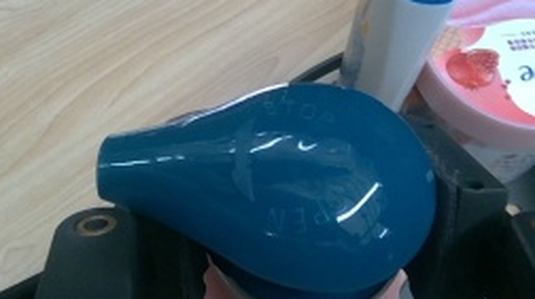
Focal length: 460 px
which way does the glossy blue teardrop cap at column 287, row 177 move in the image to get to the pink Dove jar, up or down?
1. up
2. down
1. up
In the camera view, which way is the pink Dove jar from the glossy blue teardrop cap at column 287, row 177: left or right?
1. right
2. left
1. right
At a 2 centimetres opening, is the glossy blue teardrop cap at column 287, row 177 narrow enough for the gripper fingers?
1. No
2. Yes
1. No
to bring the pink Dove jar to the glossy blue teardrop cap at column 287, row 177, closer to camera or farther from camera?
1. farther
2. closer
2. closer
